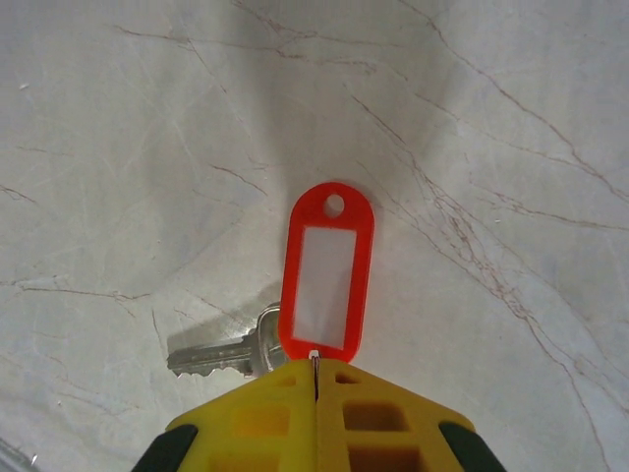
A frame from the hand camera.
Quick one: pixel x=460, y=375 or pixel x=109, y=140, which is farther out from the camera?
Pixel x=109, y=140
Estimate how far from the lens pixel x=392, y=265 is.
9.8 centimeters
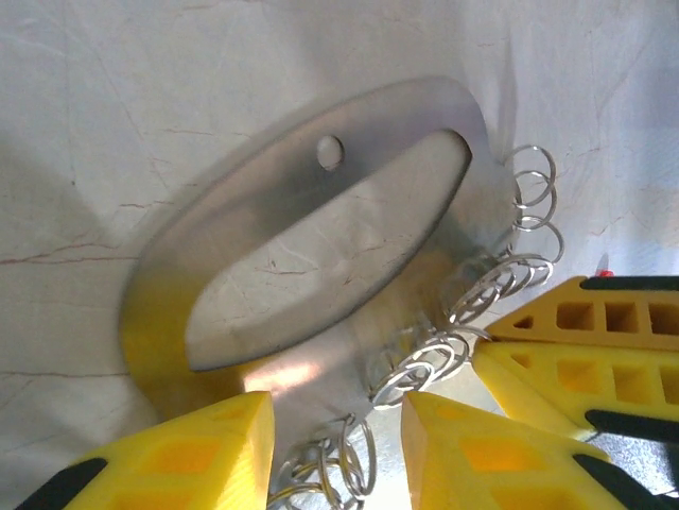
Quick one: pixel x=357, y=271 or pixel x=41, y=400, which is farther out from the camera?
Pixel x=357, y=271
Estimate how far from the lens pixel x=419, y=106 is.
11.7 centimeters
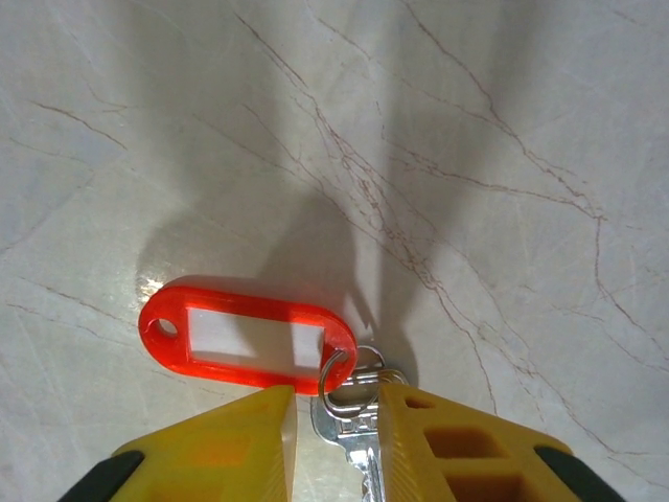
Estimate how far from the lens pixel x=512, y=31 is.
7.7 centimeters
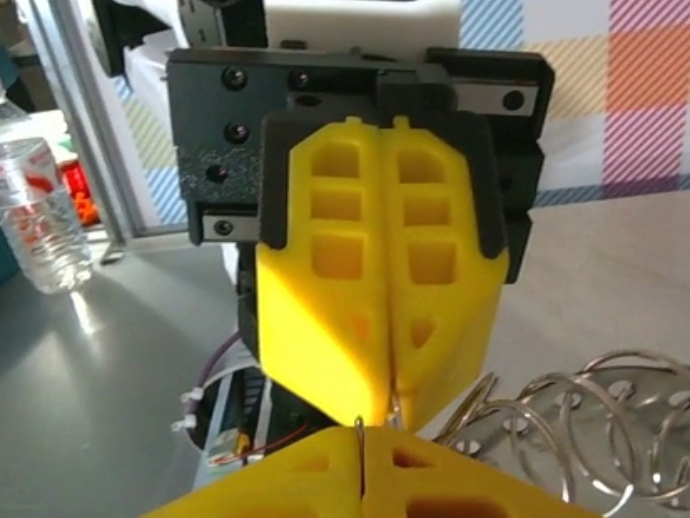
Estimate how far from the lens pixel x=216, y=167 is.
17.9 centimeters
